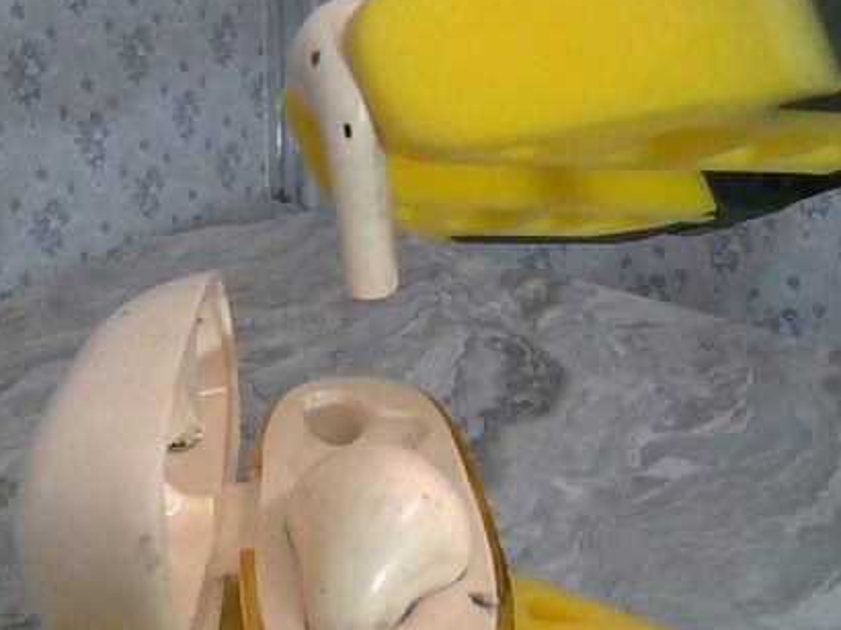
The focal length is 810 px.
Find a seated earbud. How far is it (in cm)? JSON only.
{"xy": [378, 524], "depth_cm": 6.1}
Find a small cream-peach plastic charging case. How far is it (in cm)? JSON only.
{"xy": [136, 514], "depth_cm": 5.2}
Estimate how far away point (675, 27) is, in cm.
6.8
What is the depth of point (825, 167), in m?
0.095
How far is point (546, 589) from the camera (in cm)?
8.0
